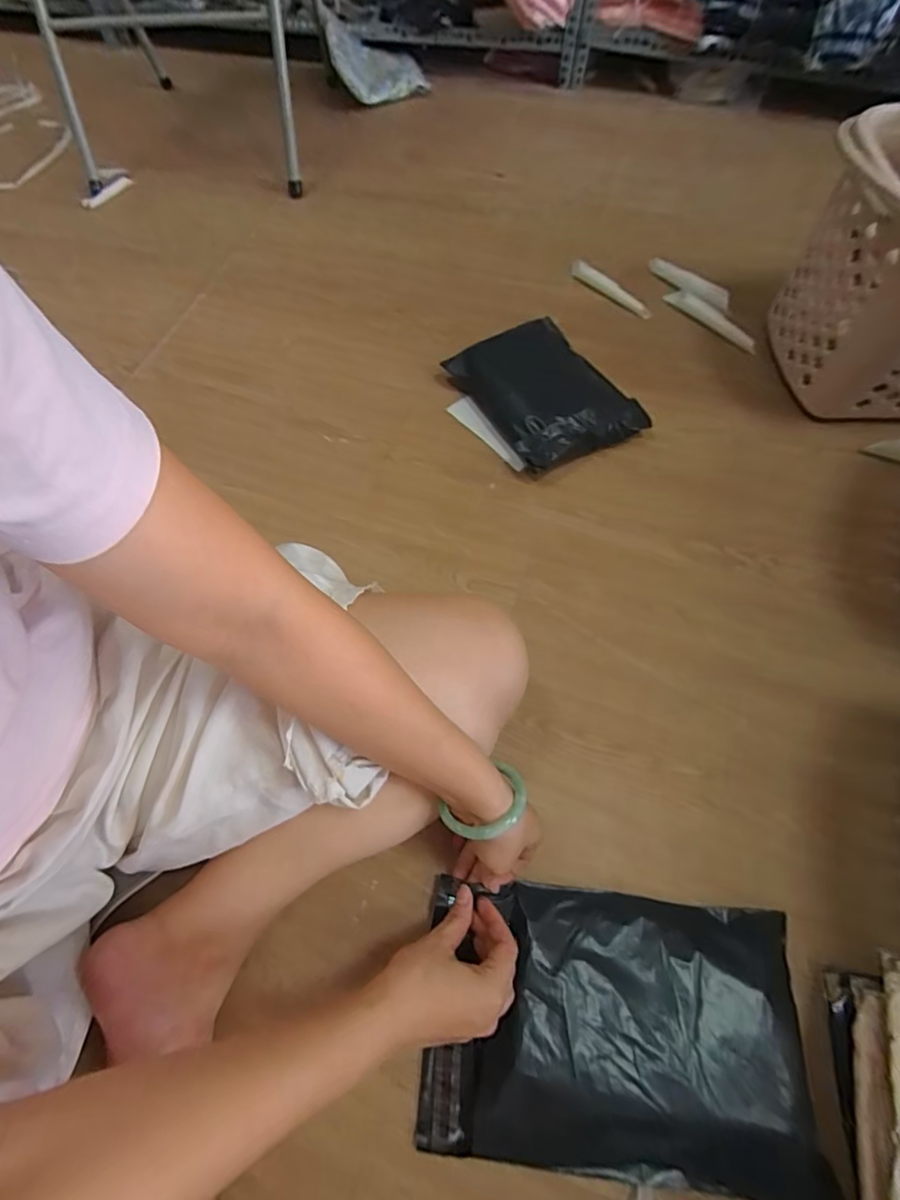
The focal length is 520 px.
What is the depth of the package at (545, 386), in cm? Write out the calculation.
Edges: (440, 364), (651, 426)
Physical size ~ 30.5 cm
Size in the image = sqrt((651 - 440)**2 + (426 - 364)**2) = 220 px
Distance from the camera = focal length * physical size / size in the image = 520 * 30.5 / 220 = 72.1 cm
